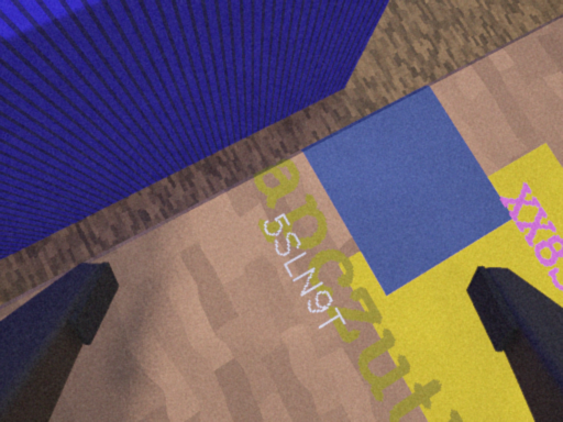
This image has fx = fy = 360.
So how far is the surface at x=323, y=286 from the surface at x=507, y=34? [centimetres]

around 140.8 cm

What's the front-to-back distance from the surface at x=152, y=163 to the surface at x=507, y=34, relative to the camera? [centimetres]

around 30.6 cm

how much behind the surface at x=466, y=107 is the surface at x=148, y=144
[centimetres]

around 60.7 cm

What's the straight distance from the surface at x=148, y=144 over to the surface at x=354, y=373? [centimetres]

around 73.9 cm

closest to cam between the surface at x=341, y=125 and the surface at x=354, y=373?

the surface at x=354, y=373

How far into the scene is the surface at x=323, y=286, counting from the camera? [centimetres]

around 15.4 cm

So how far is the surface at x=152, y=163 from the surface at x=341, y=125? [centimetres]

around 56.0 cm

